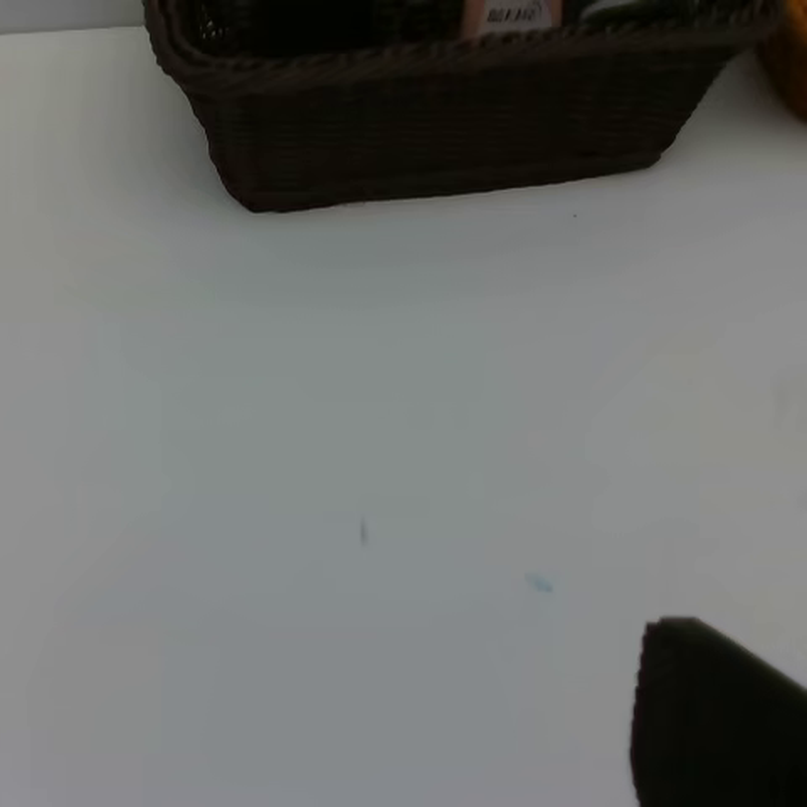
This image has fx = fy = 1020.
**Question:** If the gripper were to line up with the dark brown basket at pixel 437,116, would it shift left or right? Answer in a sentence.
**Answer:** Relative to the end effector, the dark brown basket at pixel 437,116 falls on the right.

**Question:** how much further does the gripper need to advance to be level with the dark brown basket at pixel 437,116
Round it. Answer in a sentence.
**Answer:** The fingertips would draw even with the dark brown basket at pixel 437,116 after a forward move of 40 cm.

